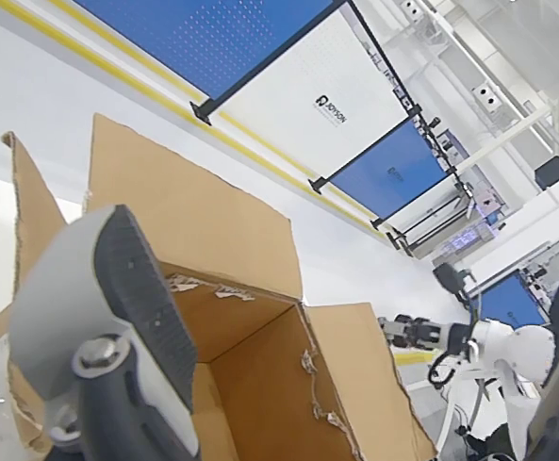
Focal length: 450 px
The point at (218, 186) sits fifty-three centimetres from the camera.
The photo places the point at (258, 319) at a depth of fifty-nine centimetres.
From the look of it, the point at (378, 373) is fifty-nine centimetres from the camera.
